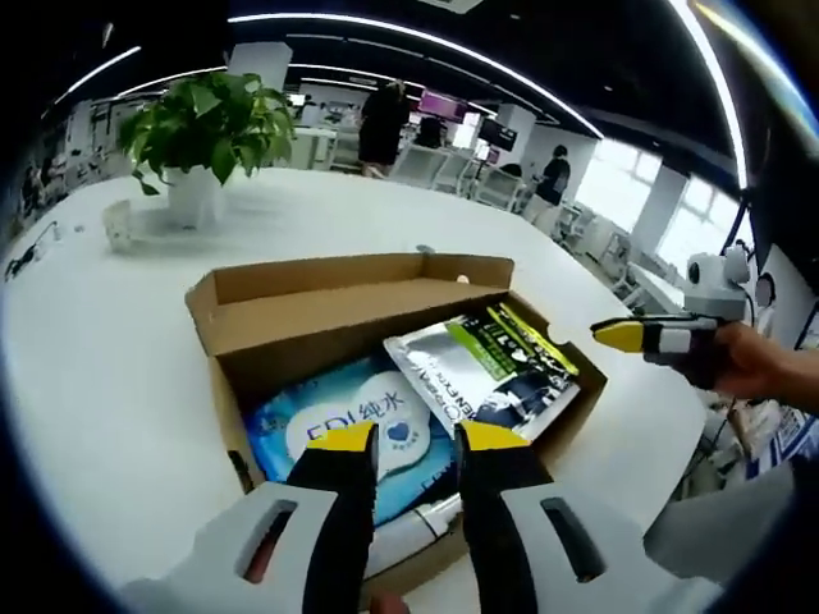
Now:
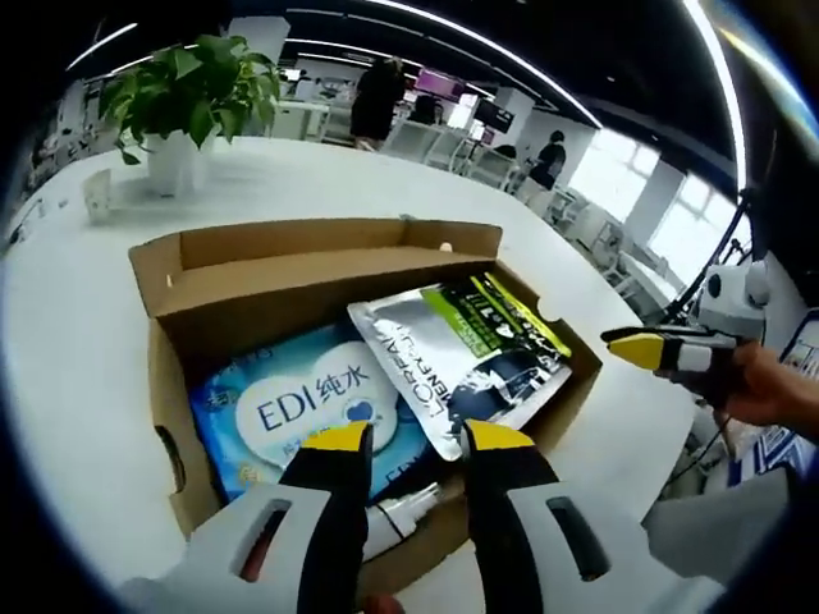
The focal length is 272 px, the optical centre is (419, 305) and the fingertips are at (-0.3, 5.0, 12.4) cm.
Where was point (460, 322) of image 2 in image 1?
[480, 351]
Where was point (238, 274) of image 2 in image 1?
[274, 310]
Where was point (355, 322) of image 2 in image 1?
[391, 355]
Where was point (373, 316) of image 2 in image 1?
[405, 349]
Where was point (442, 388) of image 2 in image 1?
[468, 408]
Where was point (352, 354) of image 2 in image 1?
[389, 383]
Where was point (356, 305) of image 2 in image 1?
[391, 339]
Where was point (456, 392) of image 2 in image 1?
[479, 410]
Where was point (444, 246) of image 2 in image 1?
[461, 278]
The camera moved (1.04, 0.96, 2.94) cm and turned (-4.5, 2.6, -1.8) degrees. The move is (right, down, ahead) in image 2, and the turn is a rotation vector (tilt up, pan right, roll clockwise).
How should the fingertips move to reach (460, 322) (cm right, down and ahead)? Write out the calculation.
Same point in image 1: (480, 351)
Lens distortion: small
Corrected for the turn = (480, 351) rotated by (4.5, -2.6, 1.8) degrees = (465, 331)
Disparity in y = 331 - 322 = 9 px, too small to triangulate
Estimated depth ≈ 20.2 cm
Right of the camera = (x - centre x) * depth / focal length = (460 - 419) * 20.2 / 272 = 3.0 cm
Down from the camera = (y - centre y) * depth / focal length = (322 - 305) * 20.2 / 272 = 1.3 cm
From the fingertips = (right, down, depth) - fingertips = (3.0, 1.3, 20.2) - (-0.3, 5.0, 12.4) = (3.3, -3.7, 7.8) cm
If I closed now, would that point be between the fingertips? no
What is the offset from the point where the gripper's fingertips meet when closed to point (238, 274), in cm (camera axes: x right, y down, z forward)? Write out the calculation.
Same point in image 1: (274, 310)
Lens distortion: too large to triangulate
Estimated depth ≈ 20.0 cm
Right of the camera ≈ -16.0 cm
Down from the camera ≈ -2.7 cm
From the fingertips = (right, down, depth) - fingertips = (-16.0, -2.7, 20.0) - (-0.3, 5.0, 12.4) = (-15.7, -7.7, 7.6) cm
If I closed now, would that point be between the fingertips? no
